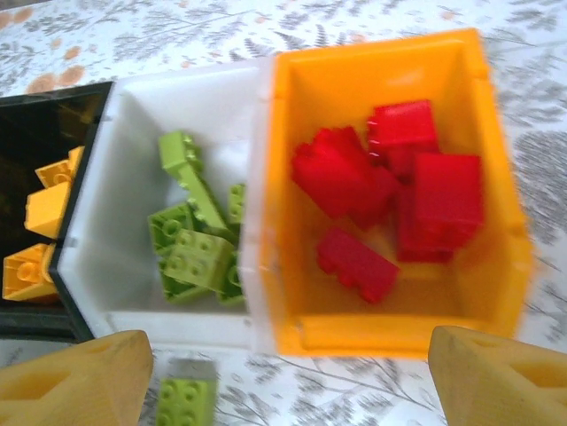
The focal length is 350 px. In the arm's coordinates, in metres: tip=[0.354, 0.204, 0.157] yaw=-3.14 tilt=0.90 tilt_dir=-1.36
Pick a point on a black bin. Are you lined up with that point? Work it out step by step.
Black bin: pixel (35, 116)
Where the gripper would land if lowered vertically: (338, 358)
Gap right in the picture ≈ -0.223 m
Gap up in the picture ≈ 0.182 m
Picture right, in the arm's axes = (cos(yaw), sin(yaw)) = (cos(-3.14), sin(-3.14)) = (-1.000, -0.002)
Picture up, in the arm's axes = (-sin(yaw), cos(yaw)) = (0.002, -1.000)
Move = gap right · picture right + gap up · picture up = -0.223 · (-1.000, -0.002) + 0.182 · (0.002, -1.000) = (0.223, -0.182) m
Goal = tip + move = (0.354, 0.204) + (0.223, -0.182) = (0.577, 0.022) m
Distance to move = √(0.223² + (-0.182)²) = 0.288 m
Lined up (within 0.02 m)? 0.288 ≥ 0.02, so no
